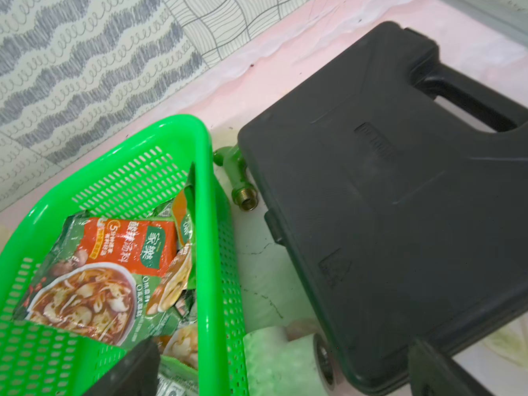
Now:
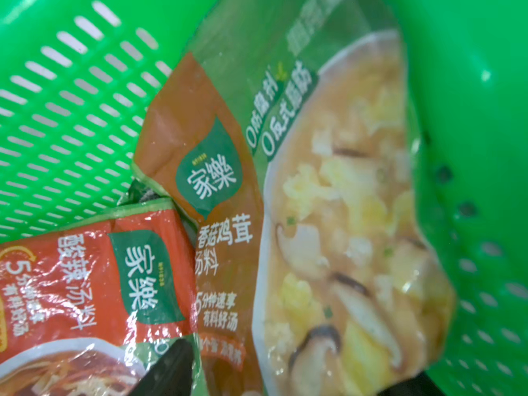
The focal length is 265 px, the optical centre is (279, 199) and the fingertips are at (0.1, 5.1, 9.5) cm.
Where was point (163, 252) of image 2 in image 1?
[163, 238]
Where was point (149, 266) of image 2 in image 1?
[155, 242]
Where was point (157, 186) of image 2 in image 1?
[171, 212]
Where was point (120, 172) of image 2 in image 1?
[152, 203]
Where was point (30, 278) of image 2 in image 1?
[115, 233]
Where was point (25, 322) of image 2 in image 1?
[105, 250]
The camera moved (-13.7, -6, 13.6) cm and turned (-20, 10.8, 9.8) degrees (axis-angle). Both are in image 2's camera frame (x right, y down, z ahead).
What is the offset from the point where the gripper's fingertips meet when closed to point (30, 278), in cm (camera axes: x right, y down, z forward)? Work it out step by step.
Same point in image 1: (115, 233)
Lens distortion: small
Corrected for the turn = (115, 233) rotated by (20, -10.8, -9.8) degrees = (38, 174)
Shift in y = 174 - 278 = -104 px
Pixels from centre = 174 - 199 = -25 px
Depth = (focal length * move down - pixels from centre * move ahead) / shift = (265 * (-6) - (-25) * 13.6) / (-104) = (-1590 - (-340)) / (-104) = -1250 / (-104) = 12.0 cm
Right of the camera ~ -11.3 cm
Down from the camera ~ 3.4 cm
Offset = (right, down, depth) - fingertips = (-11.3, 3.4, 12.0) - (0.1, 5.1, 9.5) = (-11.4, -1.7, 2.5) cm
Is that point where the fingertips would close? no
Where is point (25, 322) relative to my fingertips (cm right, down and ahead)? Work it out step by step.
Same point in image 1: (105, 250)
Lens distortion: small
Corrected for the turn = (105, 250) rotated by (20, -10.8, -9.8) degrees = (34, 195)
Shift in y = 195 - 322 = -127 px
Pixels from centre = 195 - 199 = -4 px
Depth = (focal length * move down - pixels from centre * move ahead) / shift = (265 * (-6) - (-4) * 13.6) / (-127) = (-1590 - (-54.4)) / (-127) = -1535.6 / (-127) = 12.1 cm
Right of the camera ~ -11.6 cm
Down from the camera ~ 5.3 cm
Offset = (right, down, depth) - fingertips = (-11.6, 5.3, 12.1) - (0.1, 5.1, 9.5) = (-11.7, 0.2, 2.6) cm
Is that point where the fingertips would close? no
